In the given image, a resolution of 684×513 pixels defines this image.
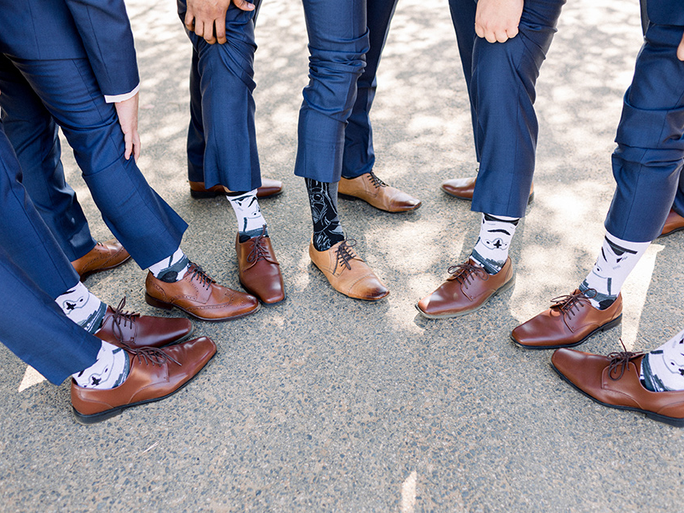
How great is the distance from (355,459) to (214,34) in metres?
1.39

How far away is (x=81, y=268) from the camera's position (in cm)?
202

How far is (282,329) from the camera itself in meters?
1.81

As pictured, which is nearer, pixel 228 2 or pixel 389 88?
pixel 228 2

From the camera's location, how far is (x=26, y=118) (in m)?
1.69

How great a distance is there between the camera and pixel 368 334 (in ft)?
5.81

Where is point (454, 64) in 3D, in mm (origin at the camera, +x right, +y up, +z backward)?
(737, 1260, -3341)

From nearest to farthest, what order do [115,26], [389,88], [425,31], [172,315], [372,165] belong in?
[115,26] → [172,315] → [372,165] → [389,88] → [425,31]

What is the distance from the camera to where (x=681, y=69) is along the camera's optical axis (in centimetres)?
128

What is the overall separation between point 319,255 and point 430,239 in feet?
1.64

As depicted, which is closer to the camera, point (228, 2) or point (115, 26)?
point (115, 26)

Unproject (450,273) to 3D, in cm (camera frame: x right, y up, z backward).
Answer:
(42, -7, -198)

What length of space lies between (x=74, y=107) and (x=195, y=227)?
910mm

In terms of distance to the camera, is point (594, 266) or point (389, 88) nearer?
point (594, 266)

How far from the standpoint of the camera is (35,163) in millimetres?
1749

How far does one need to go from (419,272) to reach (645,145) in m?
0.89

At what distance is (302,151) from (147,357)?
2.77ft

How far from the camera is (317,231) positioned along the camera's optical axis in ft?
6.42

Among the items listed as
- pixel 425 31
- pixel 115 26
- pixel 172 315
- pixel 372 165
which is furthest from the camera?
pixel 425 31

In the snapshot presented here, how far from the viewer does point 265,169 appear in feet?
8.43

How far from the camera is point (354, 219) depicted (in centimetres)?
227

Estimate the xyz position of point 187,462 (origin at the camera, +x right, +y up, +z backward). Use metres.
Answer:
(-0.43, -0.58, -1.43)

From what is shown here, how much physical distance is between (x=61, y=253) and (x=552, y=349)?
1.56 meters
